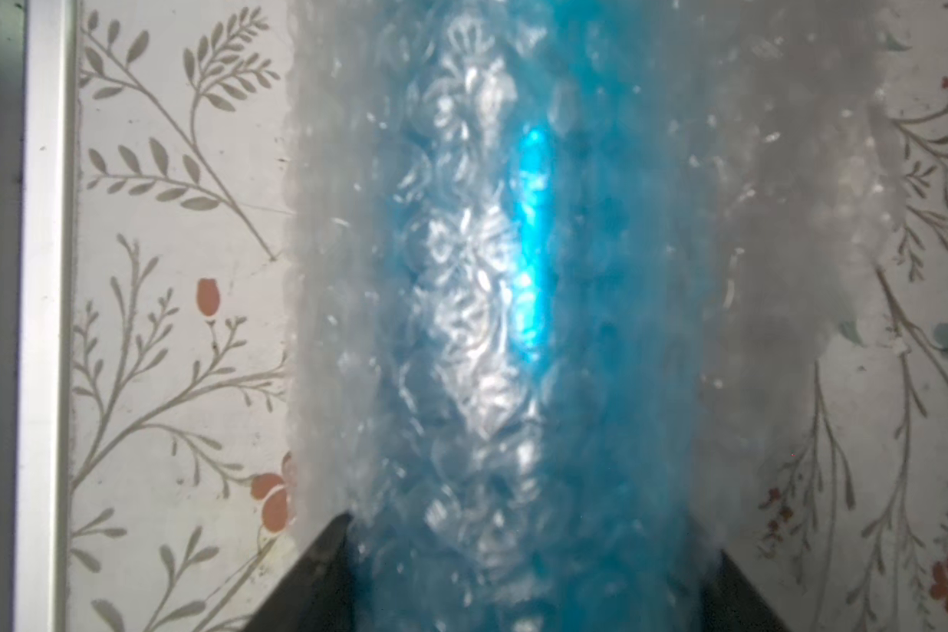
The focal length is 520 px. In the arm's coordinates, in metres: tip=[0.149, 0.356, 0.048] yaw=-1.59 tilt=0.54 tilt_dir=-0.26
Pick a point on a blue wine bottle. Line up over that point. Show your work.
Blue wine bottle: pixel (526, 200)
Spot straight below the gripper: (503, 471)
Error right in the picture ≈ -0.005 m, after correcting for the viewing angle (in raw pixels, the point is right of the landing spot)
Error up in the picture ≈ 0.055 m
Picture right, in the arm's axes = (cos(yaw), sin(yaw)) = (cos(-1.59), sin(-1.59)) = (-0.019, -1.000)
Picture up, in the arm's axes = (-sin(yaw), cos(yaw)) = (1.000, -0.019)
Move = error right × picture right + error up × picture up = -0.005 × (-0.019, -1.000) + 0.055 × (1.000, -0.019) = (0.055, 0.004) m
Target = tip + move = (0.149, 0.356) + (0.055, 0.004) = (0.204, 0.360) m
Distance to move = √(0.055² + 0.004²) = 0.055 m
Already lined up (within 0.02 m)? 0.055 ≥ 0.02, so no
